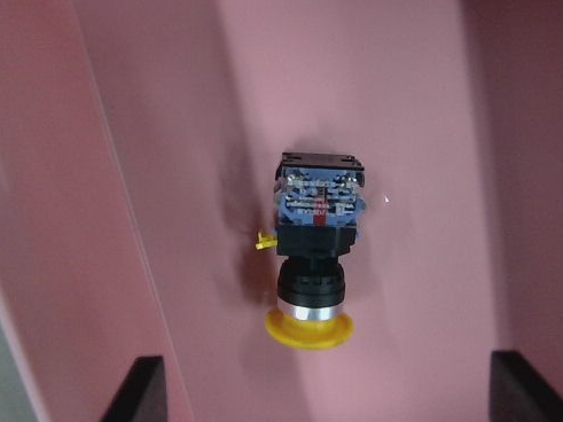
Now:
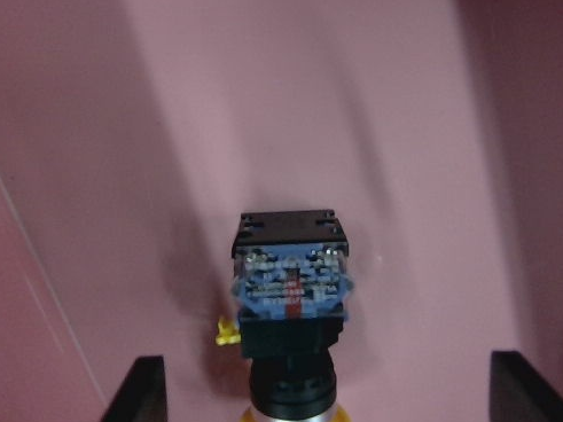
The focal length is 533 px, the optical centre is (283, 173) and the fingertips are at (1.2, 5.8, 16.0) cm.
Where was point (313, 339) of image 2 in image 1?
[332, 244]
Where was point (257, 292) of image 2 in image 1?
[293, 204]
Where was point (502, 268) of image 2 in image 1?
[483, 217]
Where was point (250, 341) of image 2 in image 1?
[285, 240]
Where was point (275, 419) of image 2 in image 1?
[296, 306]
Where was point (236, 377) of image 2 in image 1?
[263, 287]
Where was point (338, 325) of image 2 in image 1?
[352, 237]
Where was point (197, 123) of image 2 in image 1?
[257, 79]
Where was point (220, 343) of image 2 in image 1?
[259, 248]
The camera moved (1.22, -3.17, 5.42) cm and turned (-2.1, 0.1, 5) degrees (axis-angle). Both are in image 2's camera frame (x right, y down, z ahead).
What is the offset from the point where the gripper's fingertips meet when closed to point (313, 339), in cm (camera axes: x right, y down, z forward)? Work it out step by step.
Match in image 1: (332, 244)
Lens distortion: small
Without the rotation = (332, 244) rotated by (2.1, -0.1, -5) degrees = (336, 220)
Shift in y = 220 - 339 = -119 px
Pixels from centre = 220 - 173 = 47 px
Depth = (focal length · move down - pixels from centre · move ahead) / shift = (533 · (-3.17) - 47 · 5.42) / (-119) = (-1689.61 - 254.74) / (-119) = -1944.35 / (-119) = 16.3 cm
Right of the camera = (x - centre x) · depth / focal length = (313 - 283) · 16.3 / 533 = 0.9 cm
Down from the camera = (y - centre y) · depth / focal length = (339 - 173) · 16.3 / 533 = 5.1 cm
From the fingertips = (right, down, depth) - fingertips = (0.9, 5.1, 16.3) - (1.2, 5.8, 16.0) = (-0.3, -0.7, 0.3) cm
Between the fingers? yes
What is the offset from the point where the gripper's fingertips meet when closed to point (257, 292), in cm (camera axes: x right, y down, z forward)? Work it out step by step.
Match in image 1: (293, 204)
Lens distortion: small
Without the rotation = (293, 204) rotated by (2.1, -0.1, -5) degrees = (294, 184)
Shift in y = 184 - 292 = -108 px
Pixels from centre = 184 - 173 = 11 px
Depth = (focal length · move down - pixels from centre · move ahead) / shift = (533 · (-3.17) - 11 · 5.42) / (-108) = (-1689.61 - 59.62) / (-108) = -1749.23 / (-108) = 16.2 cm
Right of the camera = (x - centre x) · depth / focal length = (257 - 283) · 16.2 / 533 = -0.8 cm
Down from the camera = (y - centre y) · depth / focal length = (292 - 173) · 16.2 / 533 = 3.6 cm
From the fingertips = (right, down, depth) - fingertips = (-0.8, 3.6, 16.2) - (1.2, 5.8, 16.0) = (-2.0, -2.2, 0.2) cm
Between the fingers? no
